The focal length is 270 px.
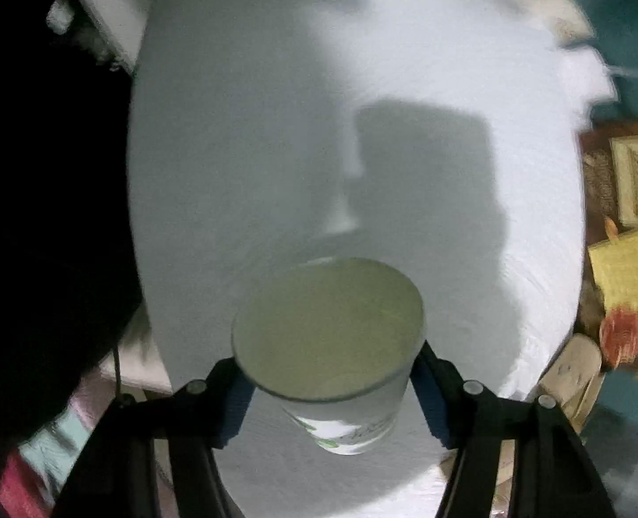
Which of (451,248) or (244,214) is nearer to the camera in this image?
(244,214)

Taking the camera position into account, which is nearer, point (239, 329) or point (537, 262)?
point (239, 329)

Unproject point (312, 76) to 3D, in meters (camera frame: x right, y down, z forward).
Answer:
(-0.005, -0.113, 0.141)

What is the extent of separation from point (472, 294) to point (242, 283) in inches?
6.67

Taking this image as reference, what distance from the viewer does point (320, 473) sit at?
17.9 centimetres

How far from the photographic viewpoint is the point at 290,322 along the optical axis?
0.320 feet

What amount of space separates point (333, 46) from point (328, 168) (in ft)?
0.30

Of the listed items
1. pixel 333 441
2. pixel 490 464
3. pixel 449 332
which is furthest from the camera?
pixel 449 332

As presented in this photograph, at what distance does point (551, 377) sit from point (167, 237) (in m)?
0.42

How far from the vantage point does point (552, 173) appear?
0.20m

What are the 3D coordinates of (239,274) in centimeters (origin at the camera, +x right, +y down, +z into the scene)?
(-4.5, 0.8, 14.8)

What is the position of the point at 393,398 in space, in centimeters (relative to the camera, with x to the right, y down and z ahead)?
(2.4, 4.6, 7.8)

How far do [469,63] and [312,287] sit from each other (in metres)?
0.23

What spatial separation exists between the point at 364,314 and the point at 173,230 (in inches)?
4.47

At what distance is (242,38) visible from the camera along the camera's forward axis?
127 mm

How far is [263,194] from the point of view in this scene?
14.6 cm

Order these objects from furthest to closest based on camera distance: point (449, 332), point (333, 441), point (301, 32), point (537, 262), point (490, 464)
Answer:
point (537, 262)
point (449, 332)
point (301, 32)
point (333, 441)
point (490, 464)

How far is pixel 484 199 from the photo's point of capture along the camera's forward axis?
0.593 ft

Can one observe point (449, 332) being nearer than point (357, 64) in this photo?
No

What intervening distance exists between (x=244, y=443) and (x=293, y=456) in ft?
0.13

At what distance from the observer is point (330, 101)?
0.480ft

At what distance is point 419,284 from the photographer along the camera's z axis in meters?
0.17

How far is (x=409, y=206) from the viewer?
0.546ft
